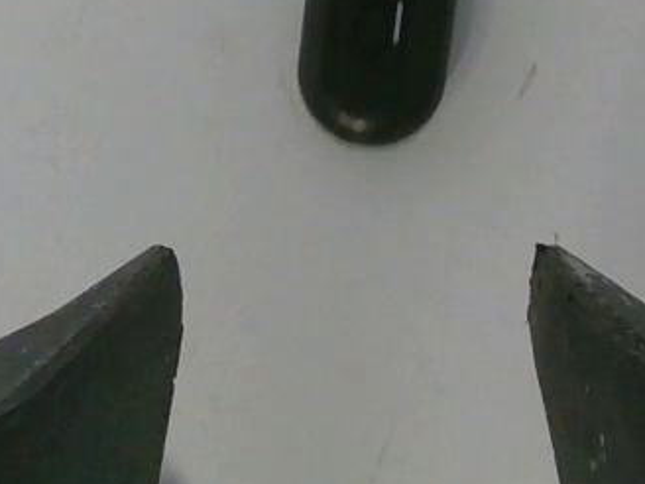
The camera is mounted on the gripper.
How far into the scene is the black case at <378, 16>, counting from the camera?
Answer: 0.210 m
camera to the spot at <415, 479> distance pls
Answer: 0.256 m
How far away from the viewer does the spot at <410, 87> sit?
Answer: 0.214 m
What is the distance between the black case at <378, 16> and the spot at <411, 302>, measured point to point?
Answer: 0.083 m
